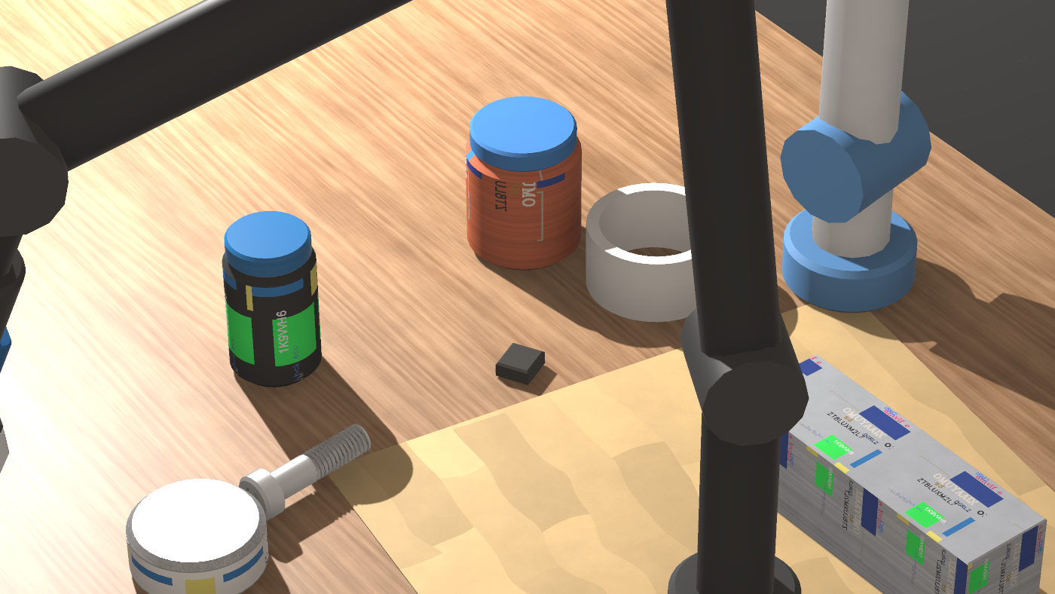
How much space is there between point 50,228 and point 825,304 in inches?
21.29

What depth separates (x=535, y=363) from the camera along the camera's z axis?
2183 mm

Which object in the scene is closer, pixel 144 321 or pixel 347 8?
pixel 347 8

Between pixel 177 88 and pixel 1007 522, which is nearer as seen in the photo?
pixel 177 88

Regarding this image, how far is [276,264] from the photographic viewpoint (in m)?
2.12

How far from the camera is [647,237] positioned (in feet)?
7.54

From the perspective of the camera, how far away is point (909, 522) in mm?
1964

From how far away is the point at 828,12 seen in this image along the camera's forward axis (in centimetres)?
213.6

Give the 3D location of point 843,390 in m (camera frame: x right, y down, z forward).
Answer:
(0.195, 0.057, 2.062)

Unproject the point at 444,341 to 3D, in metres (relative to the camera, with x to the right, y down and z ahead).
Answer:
(-0.055, 0.029, 2.220)

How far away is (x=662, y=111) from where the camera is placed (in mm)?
2435

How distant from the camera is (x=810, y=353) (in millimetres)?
2205

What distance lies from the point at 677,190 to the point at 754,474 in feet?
1.37

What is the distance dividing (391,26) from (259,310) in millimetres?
453

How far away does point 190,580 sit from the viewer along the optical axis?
2.00 metres

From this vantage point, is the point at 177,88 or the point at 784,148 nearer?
the point at 177,88

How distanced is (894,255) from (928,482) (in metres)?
0.28
